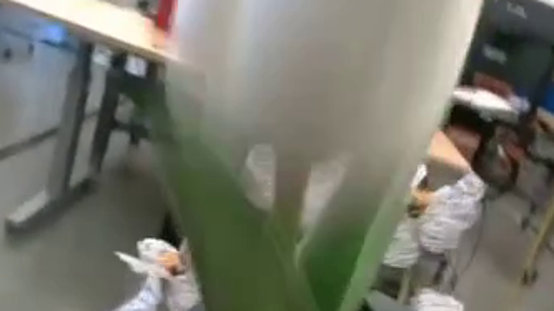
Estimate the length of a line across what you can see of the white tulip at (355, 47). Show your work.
Physical size ≈ 4.3 cm
Edge pixels: (177, 47), (466, 47)
Size in the image = 466 - 177 = 289 px
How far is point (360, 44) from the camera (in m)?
0.074
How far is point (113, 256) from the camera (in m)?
2.180
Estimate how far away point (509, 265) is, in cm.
357.0
